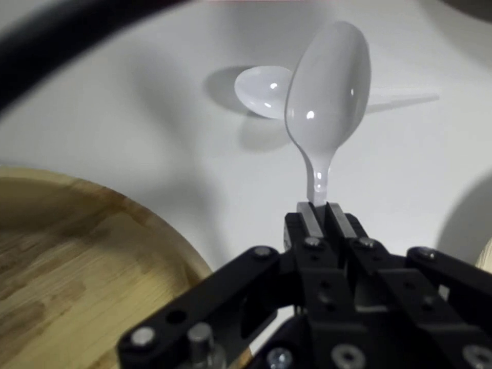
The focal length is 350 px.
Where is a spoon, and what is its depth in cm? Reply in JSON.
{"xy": [331, 78], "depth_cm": 16.5}
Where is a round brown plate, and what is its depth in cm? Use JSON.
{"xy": [58, 262], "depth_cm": 19.3}
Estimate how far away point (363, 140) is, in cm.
24.9
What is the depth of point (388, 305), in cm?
9.5
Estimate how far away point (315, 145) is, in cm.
16.5
